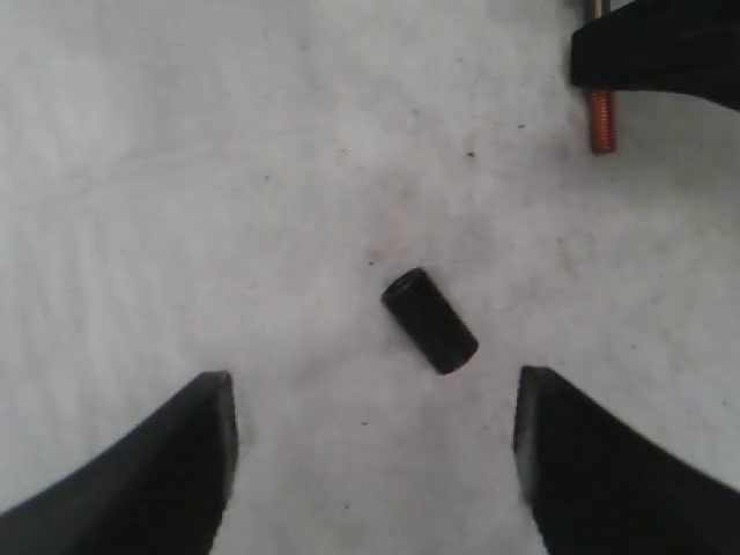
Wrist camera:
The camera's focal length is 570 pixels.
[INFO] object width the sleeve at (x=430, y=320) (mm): 18
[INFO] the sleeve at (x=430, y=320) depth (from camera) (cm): 18.8
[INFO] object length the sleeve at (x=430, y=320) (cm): 3.7
